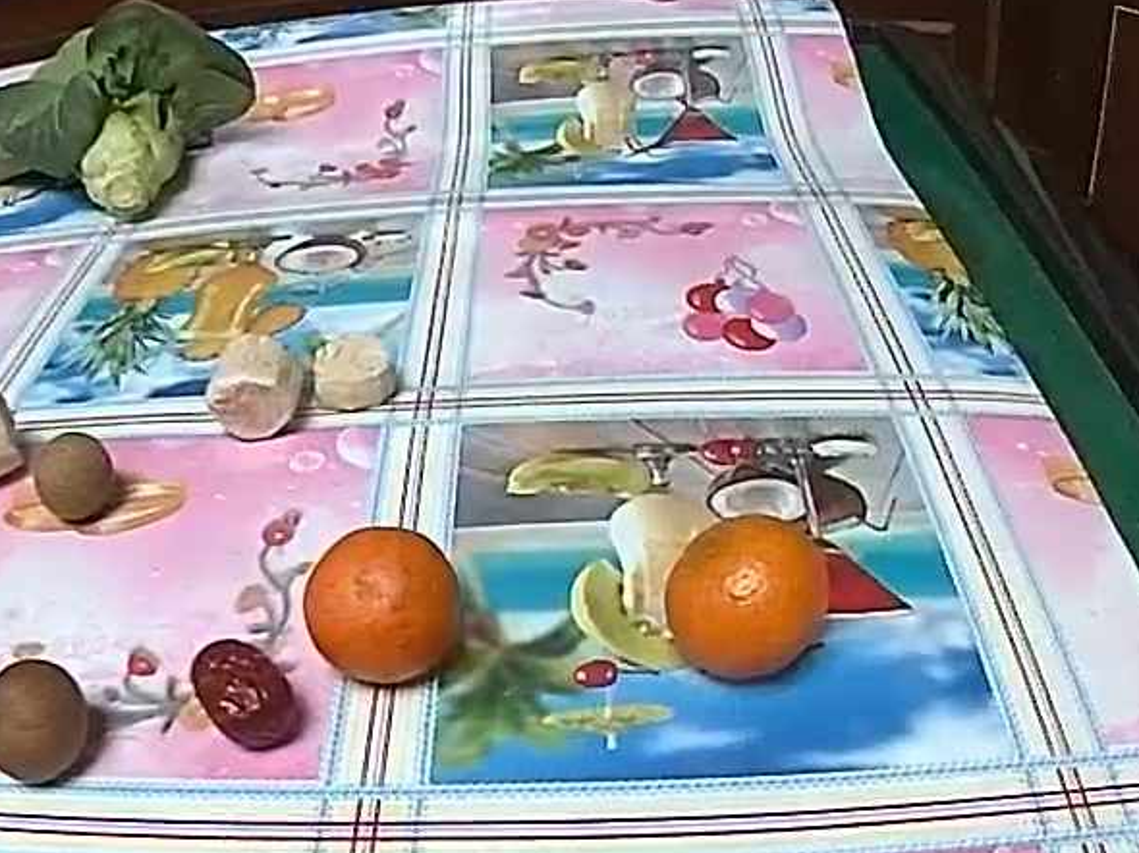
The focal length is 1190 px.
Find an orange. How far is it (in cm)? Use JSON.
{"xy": [746, 589], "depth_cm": 23.8}
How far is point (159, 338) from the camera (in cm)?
38.8
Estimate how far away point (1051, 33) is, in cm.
116.6
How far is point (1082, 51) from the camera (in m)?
1.17
